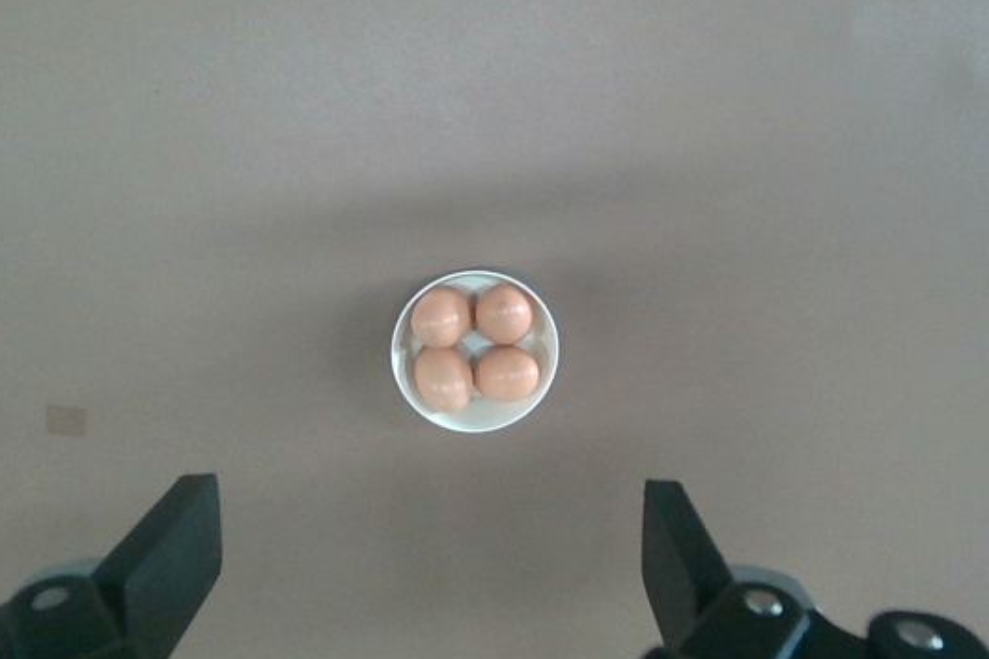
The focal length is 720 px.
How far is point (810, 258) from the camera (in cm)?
56.4
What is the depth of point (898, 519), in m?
0.601
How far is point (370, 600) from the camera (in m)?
0.585
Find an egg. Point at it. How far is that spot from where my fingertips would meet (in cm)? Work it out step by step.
Where the fingertips would meet: pixel (438, 495), depth ~ 16.4 cm
Egg: pixel (508, 370), depth ~ 51.8 cm
Forward = object depth - fingertip depth = 51.8 - 16.4 = 35.4 cm
Right of the fingertips ~ 2.7 cm
Down from the fingertips ~ 3.9 cm
Straight-line distance = sqrt(forward**2 + right**2 + down**2) = sqrt(35.4**2 + 2.7**2 + 3.9**2) = 35.7 cm
